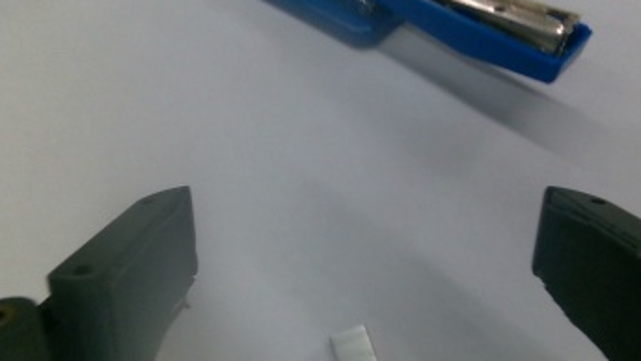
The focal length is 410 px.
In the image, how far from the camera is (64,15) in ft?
0.80

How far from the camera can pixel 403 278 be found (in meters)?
0.15

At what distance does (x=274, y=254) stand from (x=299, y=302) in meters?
0.02

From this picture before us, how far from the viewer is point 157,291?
7.7 cm

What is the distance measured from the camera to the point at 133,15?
9.30 inches

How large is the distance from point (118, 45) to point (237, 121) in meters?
0.09

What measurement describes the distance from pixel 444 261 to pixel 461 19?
95 mm

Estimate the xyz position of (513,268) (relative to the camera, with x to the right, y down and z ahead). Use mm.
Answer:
(69, 32, 143)

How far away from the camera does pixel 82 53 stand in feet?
0.74

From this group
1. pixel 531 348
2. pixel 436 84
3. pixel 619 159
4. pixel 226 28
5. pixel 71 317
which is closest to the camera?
pixel 71 317

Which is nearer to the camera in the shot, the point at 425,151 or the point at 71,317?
the point at 71,317

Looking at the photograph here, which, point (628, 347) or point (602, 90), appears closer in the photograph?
point (628, 347)

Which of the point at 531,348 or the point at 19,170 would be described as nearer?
the point at 531,348

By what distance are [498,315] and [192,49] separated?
191 millimetres

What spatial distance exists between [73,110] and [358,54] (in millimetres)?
146

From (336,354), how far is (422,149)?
0.09 m

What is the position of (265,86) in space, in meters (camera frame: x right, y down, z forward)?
(-0.027, -0.046, 0.198)

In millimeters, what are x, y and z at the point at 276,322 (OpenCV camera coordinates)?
(-15, 51, 144)

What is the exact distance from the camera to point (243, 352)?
141mm

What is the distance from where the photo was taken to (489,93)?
0.592 ft

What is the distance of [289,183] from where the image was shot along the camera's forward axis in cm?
17.1

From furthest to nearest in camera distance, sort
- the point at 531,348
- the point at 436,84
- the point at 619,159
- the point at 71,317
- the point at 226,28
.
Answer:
the point at 226,28
the point at 436,84
the point at 619,159
the point at 531,348
the point at 71,317

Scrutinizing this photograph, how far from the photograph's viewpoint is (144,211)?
0.08 m
